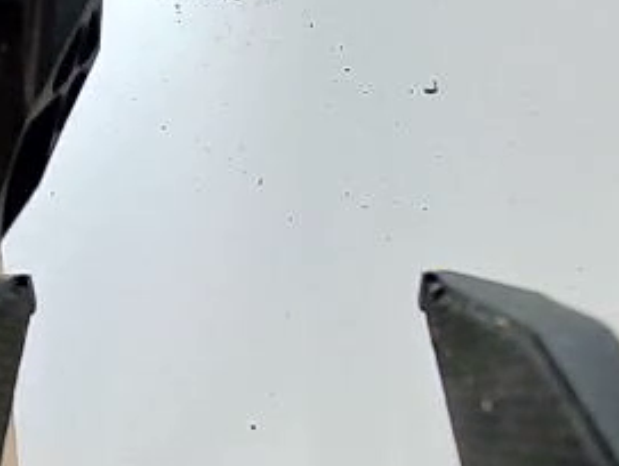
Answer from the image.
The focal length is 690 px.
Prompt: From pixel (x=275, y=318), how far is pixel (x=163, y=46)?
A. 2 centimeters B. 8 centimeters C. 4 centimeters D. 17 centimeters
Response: D

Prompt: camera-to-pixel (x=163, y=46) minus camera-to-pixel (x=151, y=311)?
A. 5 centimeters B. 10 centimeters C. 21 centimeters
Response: B

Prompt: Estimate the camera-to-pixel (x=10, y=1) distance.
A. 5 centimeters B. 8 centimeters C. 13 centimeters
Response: B

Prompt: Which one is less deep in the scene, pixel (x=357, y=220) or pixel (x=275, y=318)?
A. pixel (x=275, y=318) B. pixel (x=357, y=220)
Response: A

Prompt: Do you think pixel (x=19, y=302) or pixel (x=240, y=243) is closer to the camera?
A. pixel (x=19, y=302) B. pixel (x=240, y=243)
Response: A

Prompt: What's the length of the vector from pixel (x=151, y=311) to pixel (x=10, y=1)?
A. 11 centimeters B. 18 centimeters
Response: B

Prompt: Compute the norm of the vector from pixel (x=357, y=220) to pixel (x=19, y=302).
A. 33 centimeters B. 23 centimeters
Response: B

